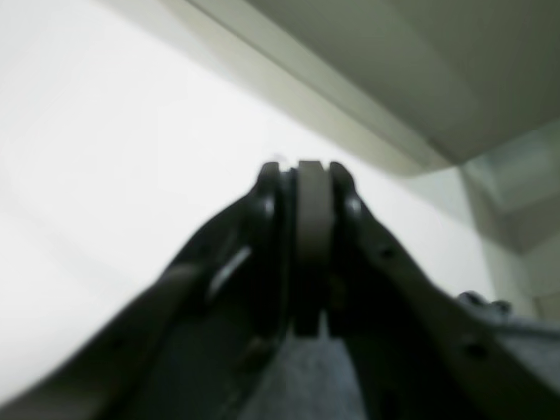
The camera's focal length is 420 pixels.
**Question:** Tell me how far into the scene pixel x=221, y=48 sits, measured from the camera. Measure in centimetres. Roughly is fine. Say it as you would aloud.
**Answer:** Forty centimetres.

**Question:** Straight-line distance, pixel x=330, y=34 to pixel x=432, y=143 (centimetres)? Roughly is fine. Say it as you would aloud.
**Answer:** Twenty-four centimetres.

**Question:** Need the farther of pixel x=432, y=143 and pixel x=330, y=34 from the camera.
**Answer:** Pixel x=432, y=143.

